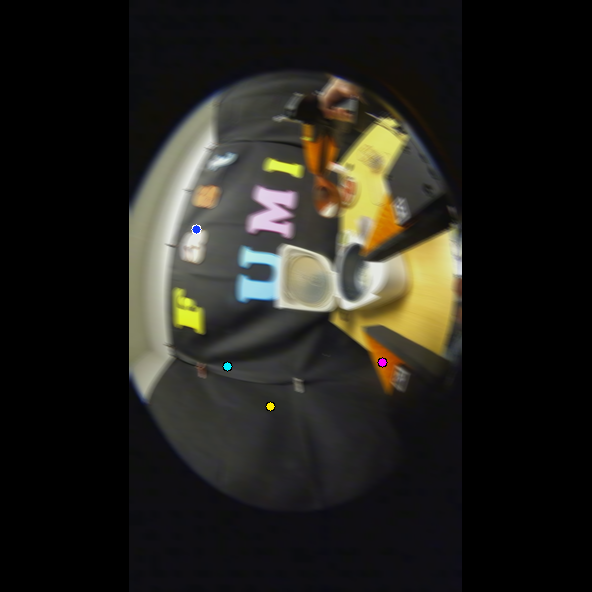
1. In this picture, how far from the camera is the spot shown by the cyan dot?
About 0.778 meters.
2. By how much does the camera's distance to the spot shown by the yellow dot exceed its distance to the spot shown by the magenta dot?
About 0.511 meters.
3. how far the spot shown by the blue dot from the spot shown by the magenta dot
About 1.147 meters.
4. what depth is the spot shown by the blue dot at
About 0.688 meters.
